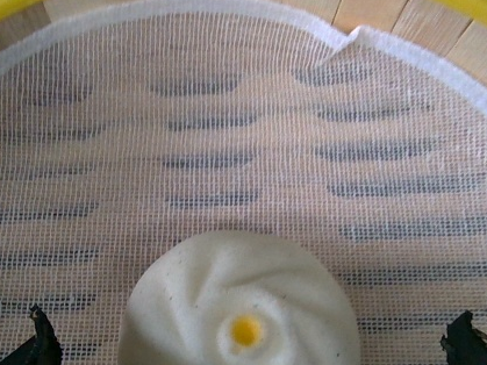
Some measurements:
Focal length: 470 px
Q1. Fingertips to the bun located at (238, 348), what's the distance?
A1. 14 millimeters.

